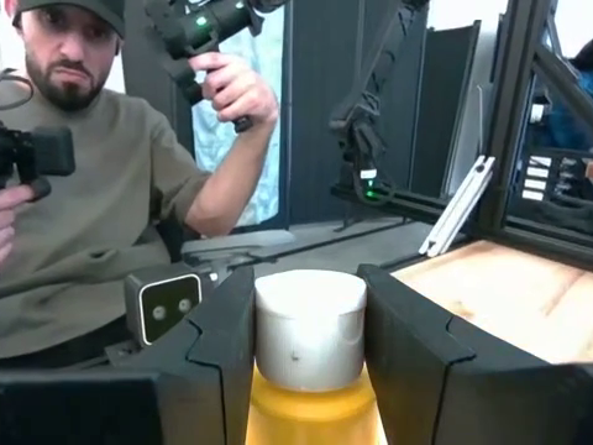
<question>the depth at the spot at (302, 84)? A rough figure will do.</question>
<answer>10 feet</answer>
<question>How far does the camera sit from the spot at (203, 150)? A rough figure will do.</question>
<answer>8 feet</answer>
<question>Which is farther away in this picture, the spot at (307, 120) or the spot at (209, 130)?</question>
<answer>The spot at (307, 120)</answer>
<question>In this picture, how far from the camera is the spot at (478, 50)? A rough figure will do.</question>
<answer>10 feet</answer>
